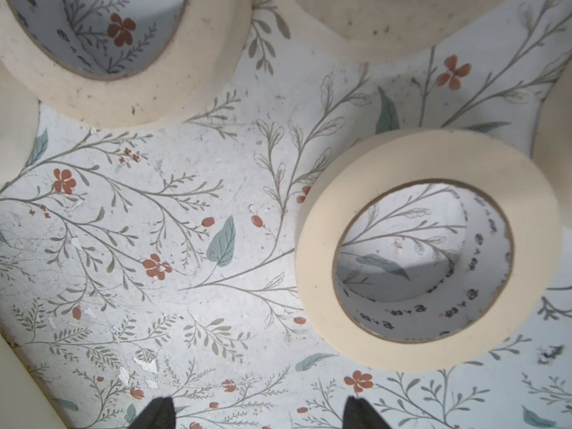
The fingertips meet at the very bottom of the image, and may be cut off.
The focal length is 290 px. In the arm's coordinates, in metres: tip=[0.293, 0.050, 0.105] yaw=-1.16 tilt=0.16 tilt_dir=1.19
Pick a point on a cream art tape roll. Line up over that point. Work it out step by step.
Cream art tape roll: pixel (127, 87)
Where the gripper would land: (282, 278)
Offset right in the image ~ -0.068 m
Offset up in the image ~ 0.099 m
Image right, in the arm's axes = (cos(yaw), sin(yaw)) = (cos(-1.16), sin(-1.16)) = (0.399, -0.917)
Image up, in the arm's axes = (-sin(yaw), cos(yaw)) = (0.917, 0.399)
Move = offset right * image right + offset up * image up = -0.068 * (0.399, -0.917) + 0.099 * (0.917, 0.399) = (0.064, 0.102) m
Goal = tip + move = (0.293, 0.050) + (0.064, 0.102) = (0.357, 0.152) m
Distance to move = sqrt(0.064**2 + 0.102**2) = 0.120 m
Already lined up (within 0.02 m)? 0.120 >= 0.02, so no
